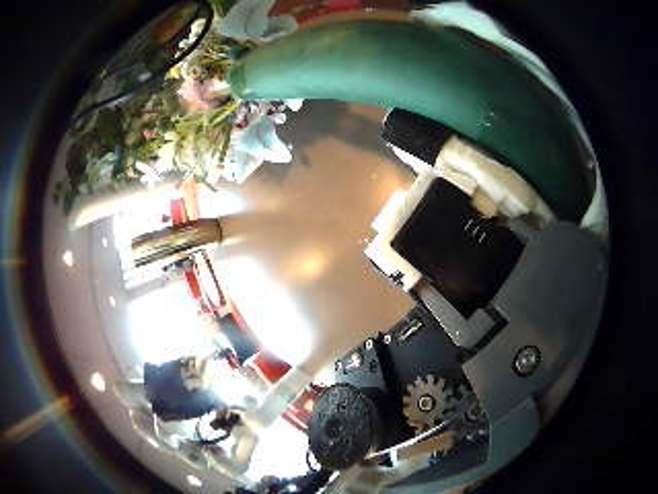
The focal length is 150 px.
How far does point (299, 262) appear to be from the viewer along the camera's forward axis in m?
0.262

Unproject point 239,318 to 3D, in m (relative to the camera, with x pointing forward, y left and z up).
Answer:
(0.972, 0.610, -0.543)

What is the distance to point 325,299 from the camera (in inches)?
9.83

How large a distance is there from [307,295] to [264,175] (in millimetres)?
231

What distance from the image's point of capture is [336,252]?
8.44 inches

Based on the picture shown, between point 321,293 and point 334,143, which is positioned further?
point 321,293

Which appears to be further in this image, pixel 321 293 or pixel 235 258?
pixel 235 258

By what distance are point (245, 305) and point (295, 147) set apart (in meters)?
0.492

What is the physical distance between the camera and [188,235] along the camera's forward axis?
35.1cm

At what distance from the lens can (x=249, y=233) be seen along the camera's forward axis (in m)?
0.332

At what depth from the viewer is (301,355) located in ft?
1.186

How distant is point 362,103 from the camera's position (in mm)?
136

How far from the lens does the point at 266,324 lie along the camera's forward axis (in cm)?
41.8

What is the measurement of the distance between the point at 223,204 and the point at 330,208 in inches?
13.79

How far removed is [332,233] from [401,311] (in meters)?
0.140

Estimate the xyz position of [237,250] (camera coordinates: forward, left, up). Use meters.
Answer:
(0.392, 0.236, -0.019)

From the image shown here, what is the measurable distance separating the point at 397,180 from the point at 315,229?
12.7cm

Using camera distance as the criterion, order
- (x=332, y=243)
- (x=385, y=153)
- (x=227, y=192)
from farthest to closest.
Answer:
1. (x=227, y=192)
2. (x=332, y=243)
3. (x=385, y=153)

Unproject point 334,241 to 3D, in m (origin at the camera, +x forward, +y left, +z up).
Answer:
(0.212, -0.014, 0.002)

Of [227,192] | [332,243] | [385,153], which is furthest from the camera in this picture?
[227,192]

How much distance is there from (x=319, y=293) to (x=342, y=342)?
10.9 centimetres

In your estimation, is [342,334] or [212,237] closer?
[342,334]

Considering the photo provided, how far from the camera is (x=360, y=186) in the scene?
17.0 cm
